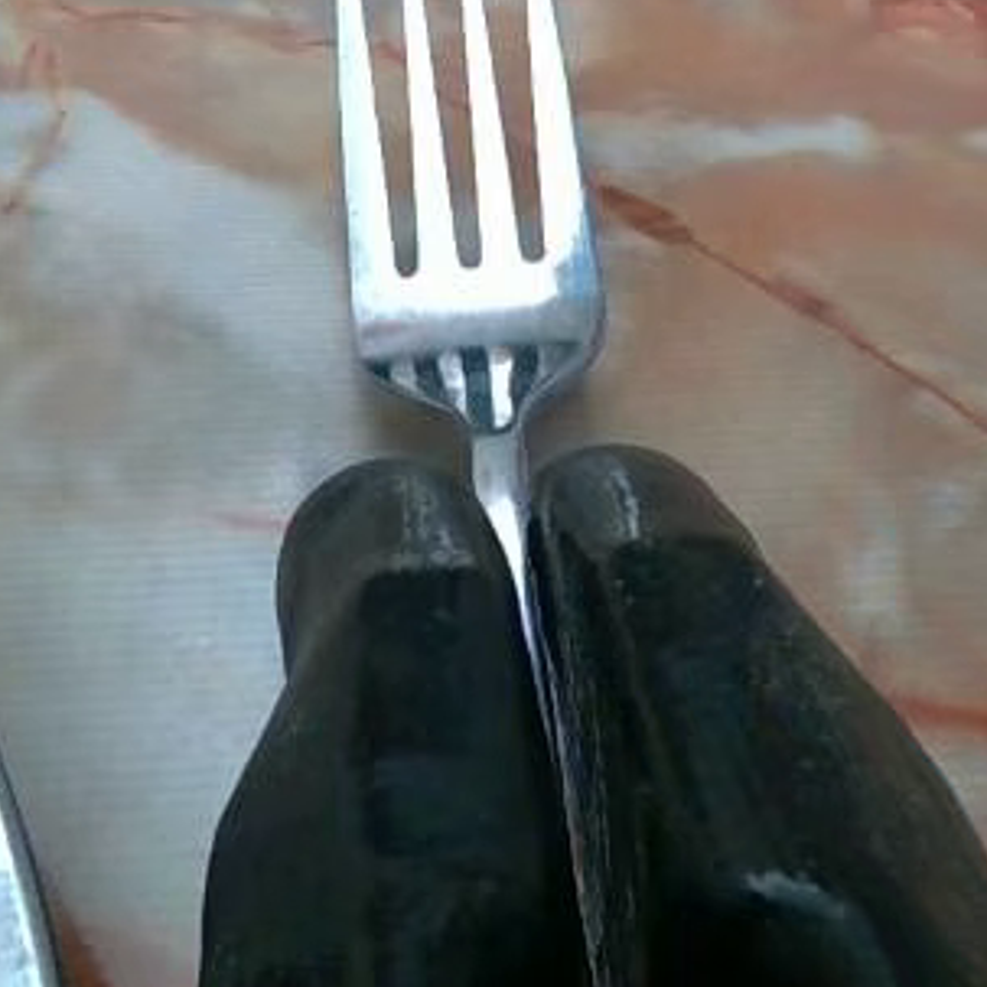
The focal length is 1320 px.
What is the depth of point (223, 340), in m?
0.138
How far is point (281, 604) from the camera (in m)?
0.115
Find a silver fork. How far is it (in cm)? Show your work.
Location: (480, 337)
Endpoints: (354, 303), (599, 268)
Size in the image = √((599 − 354)² + (303 − 268)²) = 247 px
Real size ≈ 2.6 cm
Depth = focal length × real size / size in the image = 1320 × 2.6 / 247 = 13.9 cm
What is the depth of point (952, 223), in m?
0.153
